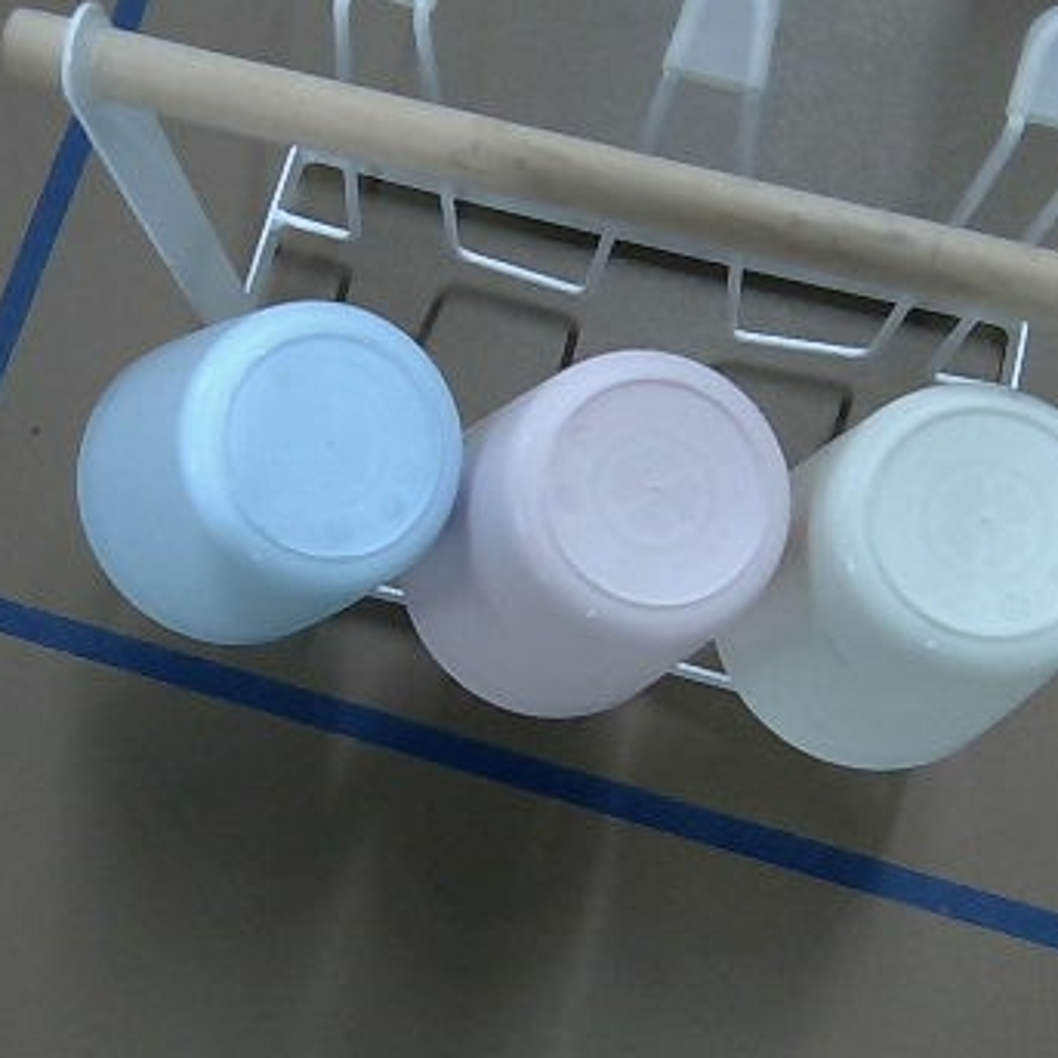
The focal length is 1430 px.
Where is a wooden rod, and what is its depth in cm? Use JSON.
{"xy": [951, 266], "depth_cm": 25.6}
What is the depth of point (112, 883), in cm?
41.0
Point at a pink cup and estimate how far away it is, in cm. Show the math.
Pixel: (621, 519)
Edge pixels: (509, 405), (679, 659)
Apparent size = sqrt((679 - 509)^2 + (659 - 405)^2) = 306 px
True size ≈ 5.8 cm
Depth = focal length * true size / apparent size = 1430 * 5.8 / 306 = 27.1 cm
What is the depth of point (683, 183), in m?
0.259
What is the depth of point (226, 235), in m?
0.445
